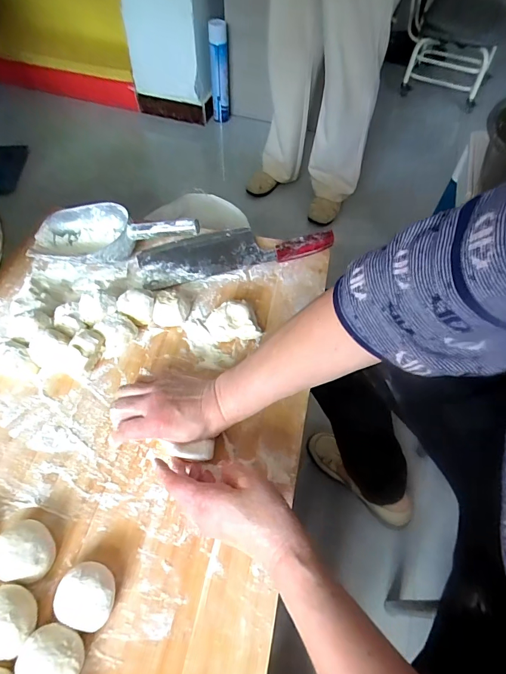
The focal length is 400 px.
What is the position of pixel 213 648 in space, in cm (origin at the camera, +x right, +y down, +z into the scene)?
(-3.6, 28.0, 35.6)

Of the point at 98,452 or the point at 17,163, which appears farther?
the point at 17,163

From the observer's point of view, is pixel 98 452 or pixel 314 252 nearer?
pixel 98 452

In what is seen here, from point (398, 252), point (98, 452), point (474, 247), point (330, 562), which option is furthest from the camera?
point (330, 562)

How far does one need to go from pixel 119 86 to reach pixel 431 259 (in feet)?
6.196

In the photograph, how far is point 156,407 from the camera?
1.384ft

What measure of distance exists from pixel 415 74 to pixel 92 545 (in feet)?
7.354

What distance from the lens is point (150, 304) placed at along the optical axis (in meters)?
0.538

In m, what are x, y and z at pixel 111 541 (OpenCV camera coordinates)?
(-0.144, 0.209, 0.406)

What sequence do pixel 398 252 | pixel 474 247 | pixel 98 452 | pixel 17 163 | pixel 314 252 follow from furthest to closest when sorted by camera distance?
1. pixel 17 163
2. pixel 314 252
3. pixel 98 452
4. pixel 398 252
5. pixel 474 247

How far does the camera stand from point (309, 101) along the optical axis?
157.9cm

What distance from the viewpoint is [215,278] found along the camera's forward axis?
1.971ft

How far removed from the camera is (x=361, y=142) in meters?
1.275

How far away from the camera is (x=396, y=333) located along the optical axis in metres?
0.310

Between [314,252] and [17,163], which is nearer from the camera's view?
[314,252]

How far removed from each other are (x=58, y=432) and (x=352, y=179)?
1.261 metres

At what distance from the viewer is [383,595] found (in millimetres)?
782

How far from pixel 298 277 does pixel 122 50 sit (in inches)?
80.00

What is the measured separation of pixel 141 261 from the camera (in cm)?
62.3

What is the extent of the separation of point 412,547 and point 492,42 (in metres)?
2.075

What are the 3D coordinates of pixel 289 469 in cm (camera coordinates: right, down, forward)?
(4.1, 14.9, 44.7)

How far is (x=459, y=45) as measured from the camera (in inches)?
69.59

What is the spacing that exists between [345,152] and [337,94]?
0.609ft
